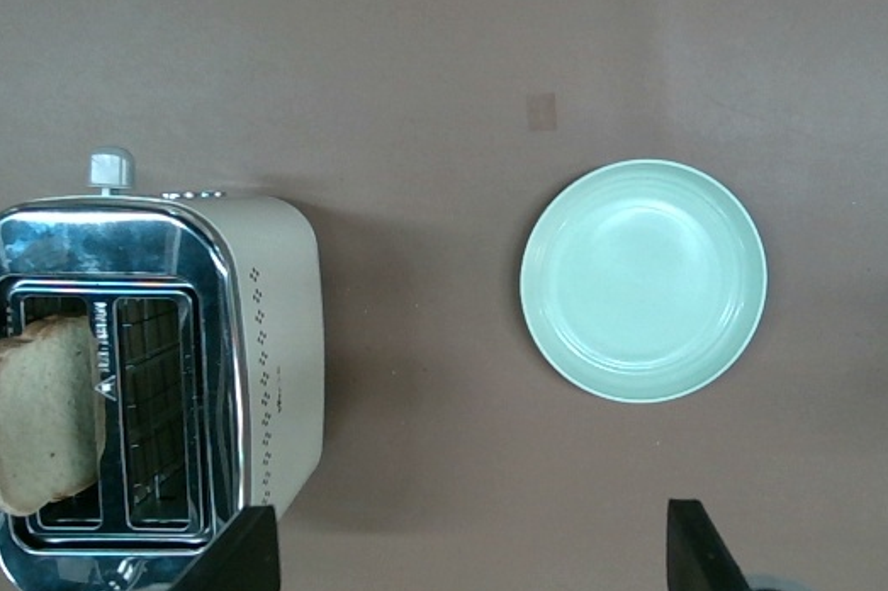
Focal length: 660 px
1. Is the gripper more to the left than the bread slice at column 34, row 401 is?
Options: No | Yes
No
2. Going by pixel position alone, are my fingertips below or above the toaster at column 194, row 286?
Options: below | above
below
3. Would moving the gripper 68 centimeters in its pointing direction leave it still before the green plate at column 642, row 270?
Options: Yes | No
No
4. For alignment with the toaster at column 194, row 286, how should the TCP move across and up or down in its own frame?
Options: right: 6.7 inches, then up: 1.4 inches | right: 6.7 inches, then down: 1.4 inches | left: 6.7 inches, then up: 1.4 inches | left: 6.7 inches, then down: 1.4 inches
left: 6.7 inches, then up: 1.4 inches
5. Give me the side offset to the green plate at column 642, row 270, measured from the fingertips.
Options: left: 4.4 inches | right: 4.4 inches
right: 4.4 inches
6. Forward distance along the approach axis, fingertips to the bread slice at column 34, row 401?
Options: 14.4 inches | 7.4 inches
7.4 inches
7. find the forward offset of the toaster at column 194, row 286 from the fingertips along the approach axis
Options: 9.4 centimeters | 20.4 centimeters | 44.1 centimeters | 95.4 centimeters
20.4 centimeters
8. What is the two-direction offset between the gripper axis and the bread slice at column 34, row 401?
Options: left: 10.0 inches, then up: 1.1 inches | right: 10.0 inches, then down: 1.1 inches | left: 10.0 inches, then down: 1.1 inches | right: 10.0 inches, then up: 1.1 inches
left: 10.0 inches, then down: 1.1 inches
